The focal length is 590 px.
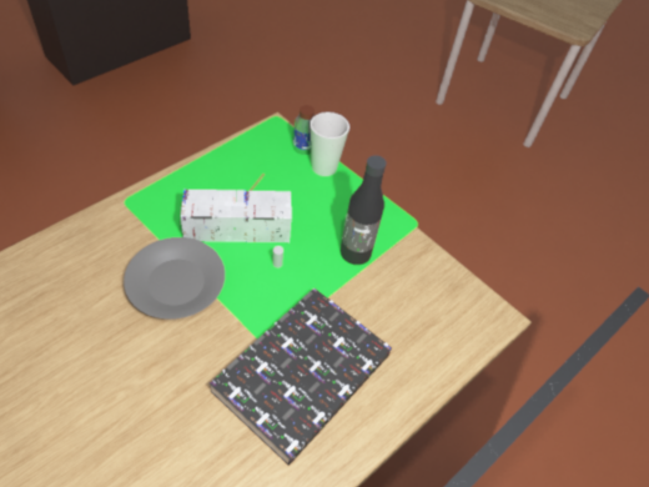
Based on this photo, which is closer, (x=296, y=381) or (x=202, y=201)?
(x=296, y=381)

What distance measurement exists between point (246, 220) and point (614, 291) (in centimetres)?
134.9

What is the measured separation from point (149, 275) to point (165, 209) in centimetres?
15.8

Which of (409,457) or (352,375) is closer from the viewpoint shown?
(352,375)

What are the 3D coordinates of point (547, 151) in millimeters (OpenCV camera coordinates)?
(838, -345, 2249)

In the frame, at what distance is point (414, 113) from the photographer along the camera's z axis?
231.8cm

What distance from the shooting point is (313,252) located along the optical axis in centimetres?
108.3

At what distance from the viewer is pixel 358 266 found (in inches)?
42.25

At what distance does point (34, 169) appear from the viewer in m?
1.948

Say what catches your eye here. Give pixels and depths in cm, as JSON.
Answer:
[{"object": "box", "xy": [236, 215], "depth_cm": 102.7}, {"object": "book", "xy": [300, 373], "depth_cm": 89.9}, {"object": "plate", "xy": [174, 277], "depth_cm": 101.4}, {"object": "bottle", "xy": [303, 130], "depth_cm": 118.7}]

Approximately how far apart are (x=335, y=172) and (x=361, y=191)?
0.274m

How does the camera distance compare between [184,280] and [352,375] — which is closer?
[352,375]

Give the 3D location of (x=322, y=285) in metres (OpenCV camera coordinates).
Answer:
(-0.004, 0.074, 1.040)

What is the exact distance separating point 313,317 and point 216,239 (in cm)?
24.7

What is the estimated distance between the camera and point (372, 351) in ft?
3.069

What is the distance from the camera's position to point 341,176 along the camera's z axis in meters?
1.211

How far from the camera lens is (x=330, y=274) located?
41.60 inches

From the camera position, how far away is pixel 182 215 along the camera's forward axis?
39.97 inches
